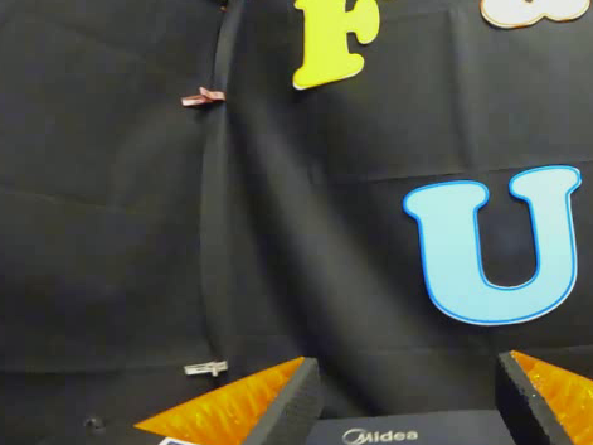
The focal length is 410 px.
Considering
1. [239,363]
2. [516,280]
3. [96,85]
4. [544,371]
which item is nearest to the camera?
[544,371]

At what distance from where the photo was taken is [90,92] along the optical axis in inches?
30.69

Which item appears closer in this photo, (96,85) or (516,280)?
(516,280)

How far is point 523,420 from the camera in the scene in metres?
0.097

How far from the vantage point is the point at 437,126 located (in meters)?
0.726

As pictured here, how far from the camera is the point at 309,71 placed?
91.6 cm

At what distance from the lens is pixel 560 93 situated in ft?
1.873

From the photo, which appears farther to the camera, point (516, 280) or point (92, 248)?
point (92, 248)

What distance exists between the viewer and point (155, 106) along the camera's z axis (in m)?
0.931

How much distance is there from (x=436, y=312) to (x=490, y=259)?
0.150 meters

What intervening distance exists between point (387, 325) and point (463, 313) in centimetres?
15.5

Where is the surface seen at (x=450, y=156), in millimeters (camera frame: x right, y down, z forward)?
(289, -140, 711)

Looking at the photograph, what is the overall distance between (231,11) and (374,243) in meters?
0.967

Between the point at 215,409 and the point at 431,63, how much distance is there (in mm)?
818

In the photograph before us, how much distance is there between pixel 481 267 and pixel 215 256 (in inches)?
24.46

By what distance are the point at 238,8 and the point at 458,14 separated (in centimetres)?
75.6

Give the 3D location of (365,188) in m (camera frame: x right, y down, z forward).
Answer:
(0.143, -0.080, 0.822)

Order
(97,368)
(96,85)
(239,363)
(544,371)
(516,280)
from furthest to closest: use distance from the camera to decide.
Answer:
(239,363) → (96,85) → (97,368) → (516,280) → (544,371)

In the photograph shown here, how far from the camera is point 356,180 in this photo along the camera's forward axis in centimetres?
83.5

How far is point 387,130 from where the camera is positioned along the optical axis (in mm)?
790

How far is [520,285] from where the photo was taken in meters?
0.605

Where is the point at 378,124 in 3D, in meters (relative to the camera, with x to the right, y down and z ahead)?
(0.166, -0.232, 0.802)

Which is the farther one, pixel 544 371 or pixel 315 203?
pixel 315 203
